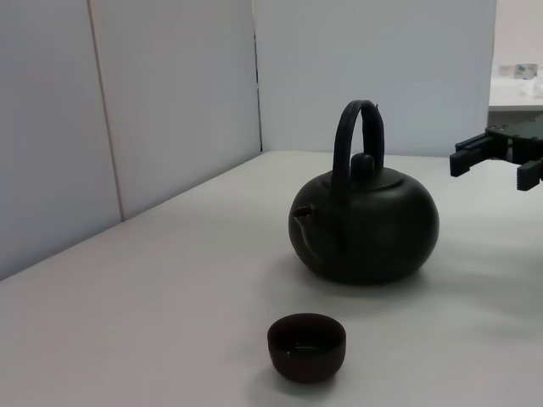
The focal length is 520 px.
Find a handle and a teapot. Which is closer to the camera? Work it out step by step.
Handle: pixel (372, 126), depth ~ 48.5 cm
Teapot: pixel (365, 220), depth ~ 42.1 cm
Depths: 42.1 < 48.5
Closer: teapot
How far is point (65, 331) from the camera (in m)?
0.420
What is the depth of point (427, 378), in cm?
33.5
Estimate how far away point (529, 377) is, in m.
0.328
